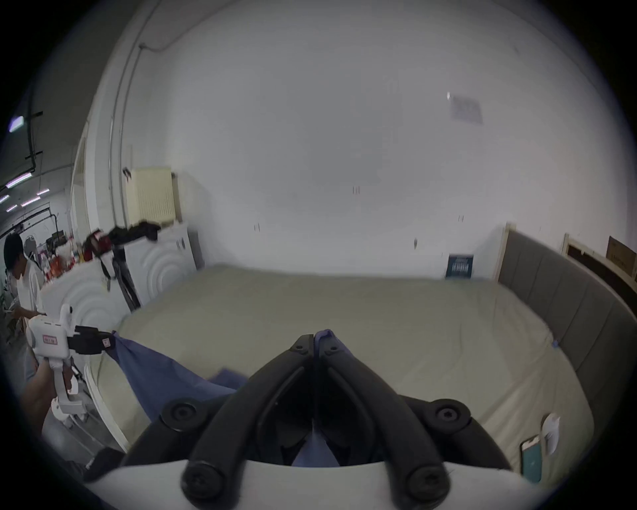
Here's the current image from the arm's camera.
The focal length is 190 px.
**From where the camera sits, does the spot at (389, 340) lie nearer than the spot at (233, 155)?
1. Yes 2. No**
1. Yes

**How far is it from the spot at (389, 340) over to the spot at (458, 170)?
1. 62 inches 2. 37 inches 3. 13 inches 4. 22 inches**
2. 37 inches

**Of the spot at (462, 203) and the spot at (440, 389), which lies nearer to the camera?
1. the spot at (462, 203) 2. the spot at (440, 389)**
2. the spot at (440, 389)

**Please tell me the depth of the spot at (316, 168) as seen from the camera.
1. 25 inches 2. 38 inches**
2. 38 inches

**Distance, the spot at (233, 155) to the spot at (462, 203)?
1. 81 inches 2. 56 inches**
2. 56 inches

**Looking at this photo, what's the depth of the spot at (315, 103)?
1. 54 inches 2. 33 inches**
2. 33 inches

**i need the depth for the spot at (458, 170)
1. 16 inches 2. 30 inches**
2. 30 inches

